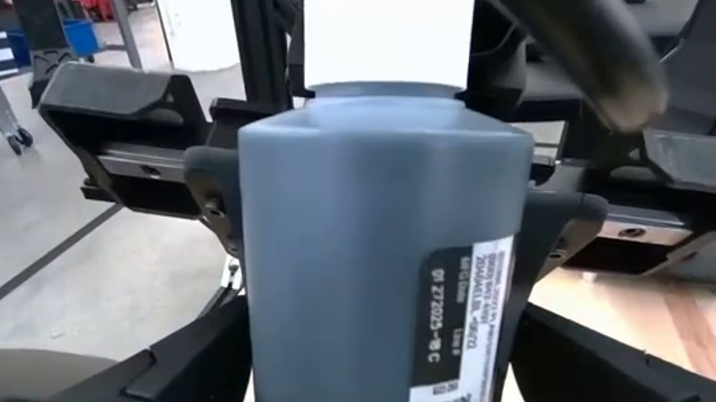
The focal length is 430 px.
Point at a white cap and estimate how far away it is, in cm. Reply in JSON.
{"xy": [377, 39], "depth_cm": 7.1}
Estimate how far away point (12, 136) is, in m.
2.707
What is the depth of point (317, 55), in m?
0.075
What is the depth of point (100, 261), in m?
1.789
